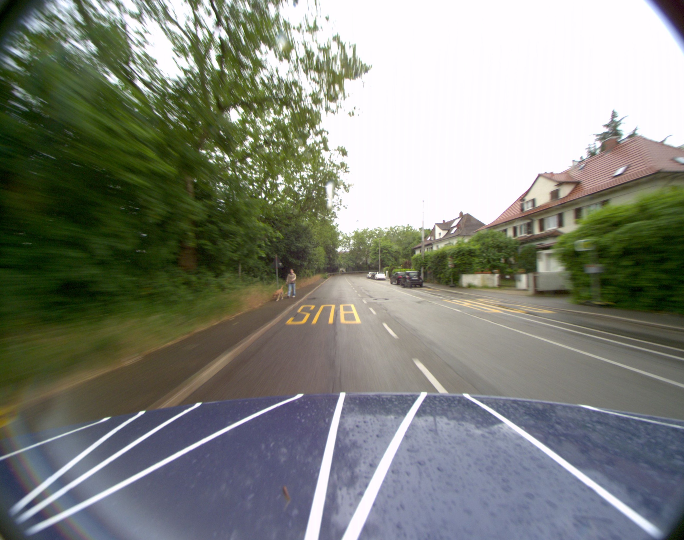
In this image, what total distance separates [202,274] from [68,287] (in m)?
4.32

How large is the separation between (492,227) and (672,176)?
52.6ft

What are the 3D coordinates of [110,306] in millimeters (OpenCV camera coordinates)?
(-6467, 936, 6682)

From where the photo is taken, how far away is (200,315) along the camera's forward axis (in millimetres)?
6624

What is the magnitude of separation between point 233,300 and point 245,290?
3063 mm

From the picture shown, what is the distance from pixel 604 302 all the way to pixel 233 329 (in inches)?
501

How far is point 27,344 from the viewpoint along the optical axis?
3924 mm

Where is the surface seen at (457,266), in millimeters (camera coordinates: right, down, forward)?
(9669, -534, 20355)

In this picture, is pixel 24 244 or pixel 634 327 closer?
pixel 24 244

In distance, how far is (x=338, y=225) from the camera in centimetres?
6324

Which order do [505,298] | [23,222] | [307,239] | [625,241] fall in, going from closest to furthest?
[23,222] < [625,241] < [505,298] < [307,239]

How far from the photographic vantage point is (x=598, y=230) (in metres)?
8.91

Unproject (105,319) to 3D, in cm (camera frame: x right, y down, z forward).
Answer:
(-571, 113, 576)

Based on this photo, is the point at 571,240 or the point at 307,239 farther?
the point at 307,239

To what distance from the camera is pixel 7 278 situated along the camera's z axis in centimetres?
413

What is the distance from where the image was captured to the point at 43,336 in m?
4.22

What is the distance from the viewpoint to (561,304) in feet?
33.9

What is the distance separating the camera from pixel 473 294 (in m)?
15.8

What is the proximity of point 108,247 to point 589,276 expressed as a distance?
14.4m

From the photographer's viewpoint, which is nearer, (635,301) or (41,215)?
(41,215)

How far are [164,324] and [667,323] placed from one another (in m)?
13.5

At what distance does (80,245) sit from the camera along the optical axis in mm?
4867

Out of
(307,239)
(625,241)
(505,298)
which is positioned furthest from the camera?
(307,239)
